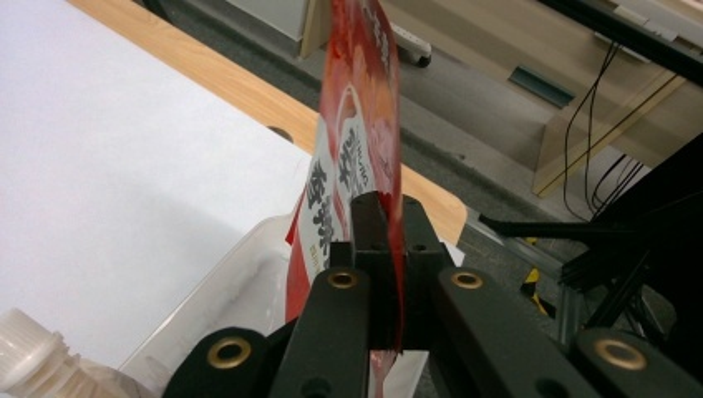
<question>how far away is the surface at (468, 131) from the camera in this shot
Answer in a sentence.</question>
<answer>The camera is separated from the surface at (468, 131) by 1562 mm.</answer>
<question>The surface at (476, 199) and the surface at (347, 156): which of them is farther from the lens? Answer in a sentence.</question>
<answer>As for the surface at (476, 199) and the surface at (347, 156), the farther away is the surface at (476, 199).</answer>
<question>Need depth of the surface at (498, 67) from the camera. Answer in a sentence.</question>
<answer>The surface at (498, 67) sits 1217 mm from the camera.</answer>
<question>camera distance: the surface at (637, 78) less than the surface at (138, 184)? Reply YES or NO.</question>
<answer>NO</answer>
